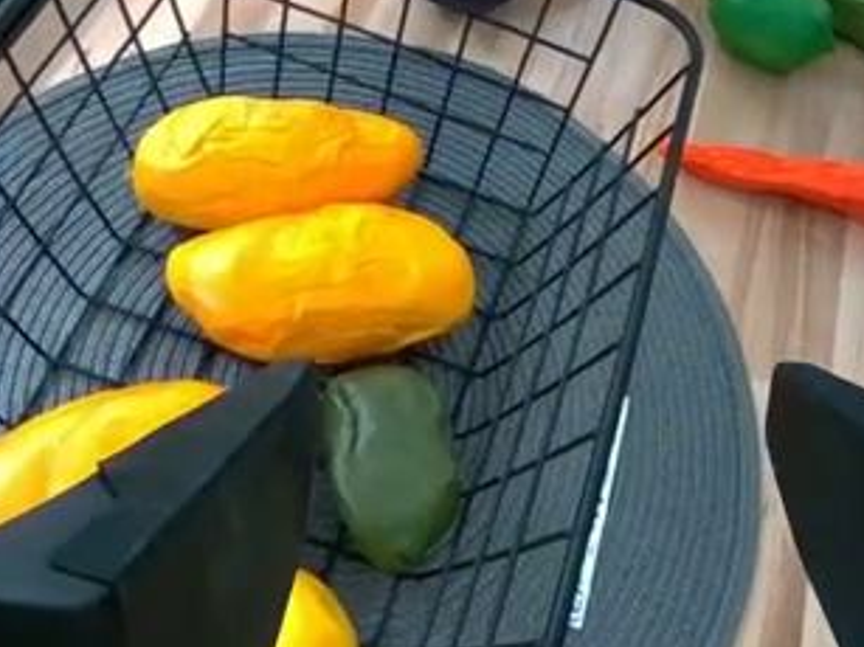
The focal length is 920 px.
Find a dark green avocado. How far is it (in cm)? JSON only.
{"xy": [389, 457], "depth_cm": 30.9}
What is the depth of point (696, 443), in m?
0.382
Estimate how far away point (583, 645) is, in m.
0.333
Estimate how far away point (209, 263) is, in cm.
32.4
